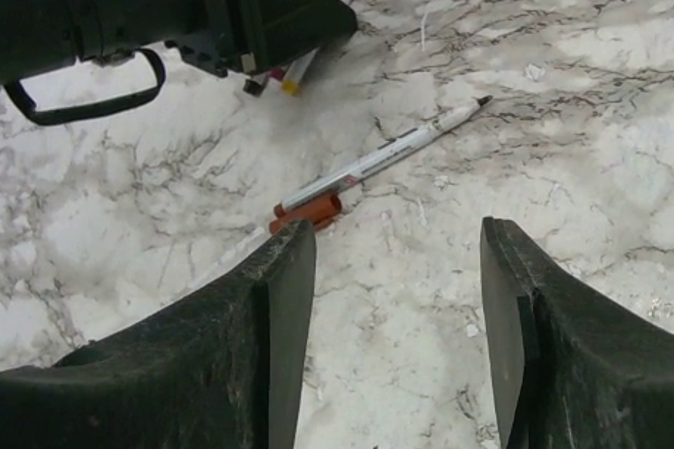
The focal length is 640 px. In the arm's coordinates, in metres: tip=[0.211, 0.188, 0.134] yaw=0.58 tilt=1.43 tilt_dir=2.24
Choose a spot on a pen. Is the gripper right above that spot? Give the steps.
Pen: at (453, 119)
Going straight down, the gripper lands at: (582, 342)
Error right in the picture ≈ -0.046 m
Error up in the picture ≈ 0.112 m
Picture right, in the arm's axes = (cos(yaw), sin(yaw)) = (cos(0.58), sin(0.58)) = (0.836, 0.548)
Picture up, in the arm's axes = (-sin(yaw), cos(yaw)) = (-0.548, 0.836)
Move = error right × picture right + error up × picture up = -0.046 × (0.836, 0.548) + 0.112 × (-0.548, 0.836) = (-0.100, 0.068) m
Goal = tip + move = (0.211, 0.188) + (-0.100, 0.068) = (0.111, 0.256) m
Distance to move = √((-0.100)² + 0.068²) = 0.121 m
Lined up (within 0.02 m)? 0.121 ≥ 0.02, so no
